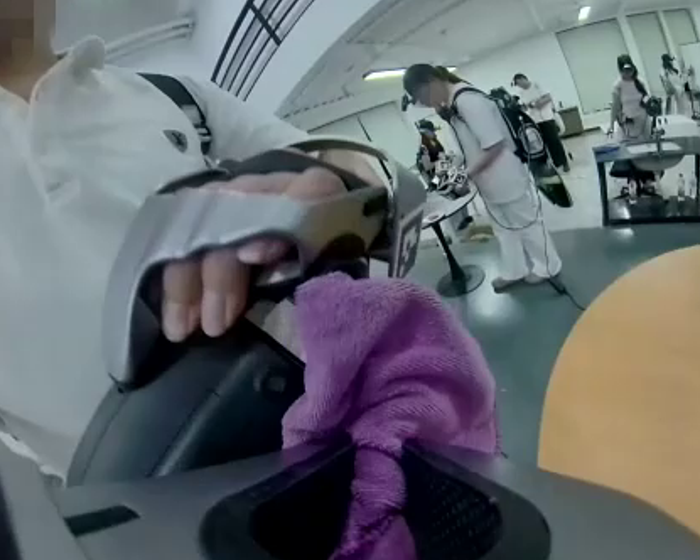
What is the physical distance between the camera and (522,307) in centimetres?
148.9

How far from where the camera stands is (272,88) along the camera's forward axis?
2725 mm

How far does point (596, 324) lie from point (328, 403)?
600 millimetres

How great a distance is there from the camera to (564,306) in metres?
1.28

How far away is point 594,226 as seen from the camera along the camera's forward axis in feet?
5.33

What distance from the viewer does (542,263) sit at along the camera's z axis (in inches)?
58.55

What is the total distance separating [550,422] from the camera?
0.31 m

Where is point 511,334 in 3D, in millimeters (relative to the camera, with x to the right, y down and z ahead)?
(1010, 326, 1373)

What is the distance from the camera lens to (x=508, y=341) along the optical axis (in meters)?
1.35

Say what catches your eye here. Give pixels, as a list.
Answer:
- cloth (380, 387)

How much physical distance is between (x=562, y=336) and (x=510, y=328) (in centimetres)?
33.8

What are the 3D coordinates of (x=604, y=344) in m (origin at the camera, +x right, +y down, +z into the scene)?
(0.496, 0.112, 0.344)

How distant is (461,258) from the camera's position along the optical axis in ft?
8.04

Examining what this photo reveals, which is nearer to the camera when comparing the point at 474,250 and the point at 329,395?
the point at 329,395

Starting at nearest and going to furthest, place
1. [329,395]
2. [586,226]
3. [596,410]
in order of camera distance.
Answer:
[329,395], [596,410], [586,226]

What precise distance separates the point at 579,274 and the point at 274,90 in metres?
3.60

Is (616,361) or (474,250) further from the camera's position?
(474,250)

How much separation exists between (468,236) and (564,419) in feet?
9.21
